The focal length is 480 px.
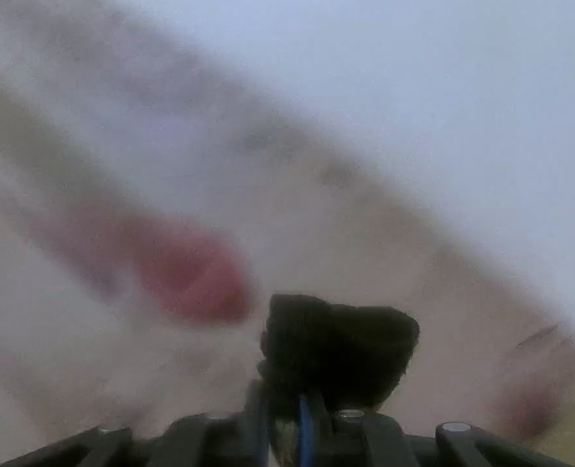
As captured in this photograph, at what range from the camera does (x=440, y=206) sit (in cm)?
43.0

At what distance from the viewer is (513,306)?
0.427 meters

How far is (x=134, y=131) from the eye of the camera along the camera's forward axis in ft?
1.421

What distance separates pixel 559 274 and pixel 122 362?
45.9cm

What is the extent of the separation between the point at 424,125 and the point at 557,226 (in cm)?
16.5

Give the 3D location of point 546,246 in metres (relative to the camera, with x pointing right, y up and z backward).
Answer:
(0.252, -0.009, -0.424)

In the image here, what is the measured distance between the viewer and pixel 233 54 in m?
0.440

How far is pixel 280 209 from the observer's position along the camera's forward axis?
0.429 meters

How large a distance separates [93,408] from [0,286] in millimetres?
175

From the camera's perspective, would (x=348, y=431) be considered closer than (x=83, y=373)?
Yes

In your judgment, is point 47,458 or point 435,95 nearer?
point 47,458

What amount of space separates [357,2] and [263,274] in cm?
27.4

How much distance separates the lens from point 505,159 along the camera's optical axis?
42.1 centimetres

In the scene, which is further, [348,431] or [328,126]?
[328,126]

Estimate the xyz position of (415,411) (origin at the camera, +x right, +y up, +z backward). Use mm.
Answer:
(122, -168, -426)

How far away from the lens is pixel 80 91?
43.3 cm

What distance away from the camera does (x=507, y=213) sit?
0.426m

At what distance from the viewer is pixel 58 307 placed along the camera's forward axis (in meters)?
0.474

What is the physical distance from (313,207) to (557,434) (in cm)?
32.8

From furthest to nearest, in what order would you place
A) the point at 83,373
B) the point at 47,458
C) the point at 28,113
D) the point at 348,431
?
the point at 83,373 > the point at 28,113 > the point at 348,431 > the point at 47,458

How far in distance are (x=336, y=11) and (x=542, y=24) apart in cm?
20.7

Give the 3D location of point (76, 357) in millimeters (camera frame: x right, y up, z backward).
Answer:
(-230, -133, -479)

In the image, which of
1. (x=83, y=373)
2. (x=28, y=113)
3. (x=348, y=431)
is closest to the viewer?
(x=348, y=431)
